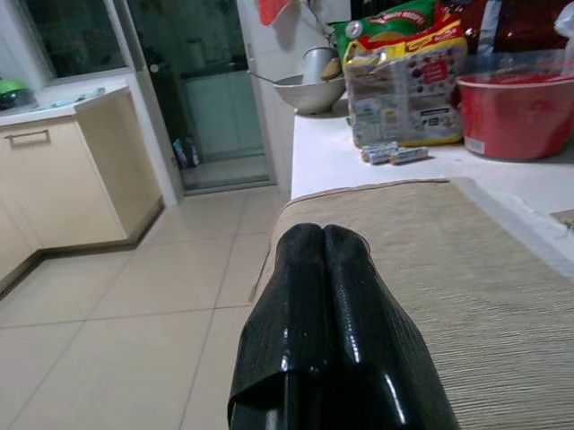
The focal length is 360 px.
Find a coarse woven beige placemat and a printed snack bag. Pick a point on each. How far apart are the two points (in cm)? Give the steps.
Coarse woven beige placemat: at (491, 309), depth ≈ 21.6 cm
Printed snack bag: at (401, 81), depth ≈ 45.2 cm
Offset across the image ≈ 22.6 cm
Depth offset = 45.2 − 21.6 = 23.6 cm
Total distance = √(offset across the image² + depth offset²) = √(22.6² + 23.6²) = 32.7 cm
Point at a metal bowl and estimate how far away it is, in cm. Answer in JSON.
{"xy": [309, 98], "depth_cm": 69.7}
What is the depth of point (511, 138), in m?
0.391
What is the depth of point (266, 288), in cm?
8.0
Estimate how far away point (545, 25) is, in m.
0.428
